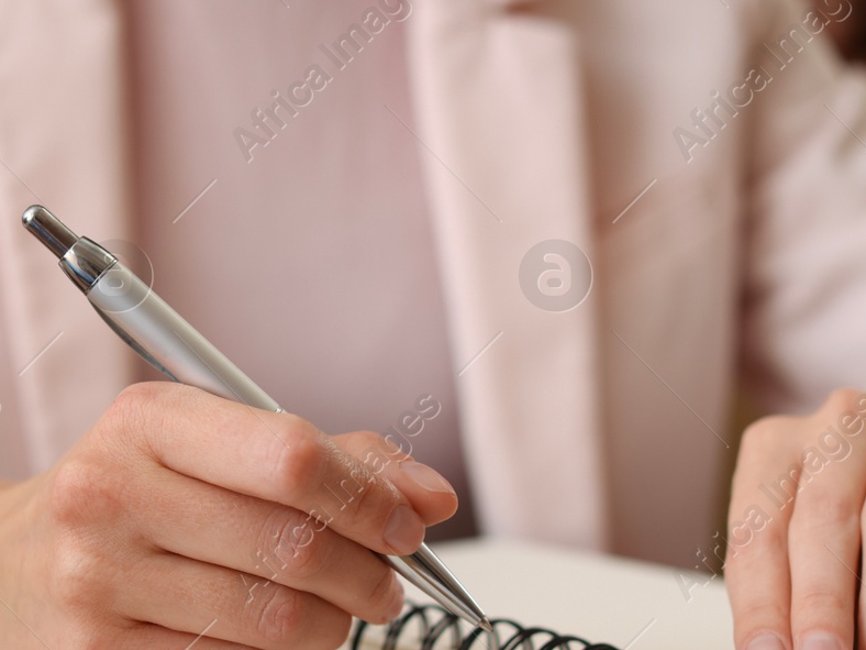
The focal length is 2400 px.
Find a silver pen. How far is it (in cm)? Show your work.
Location: (203, 370)
Edge pixels: (28, 208), (491, 630)
Size in the image = √((491 - 28)² + (630 - 208)²) = 626 px
Actual size ≈ 13.9 cm
Distance from the camera = focal length · actual size / size in the image = 2400 · 13.9 / 626 = 53.3 cm
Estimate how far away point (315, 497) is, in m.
0.491
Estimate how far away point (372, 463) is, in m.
0.501
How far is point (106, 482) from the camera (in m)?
0.510
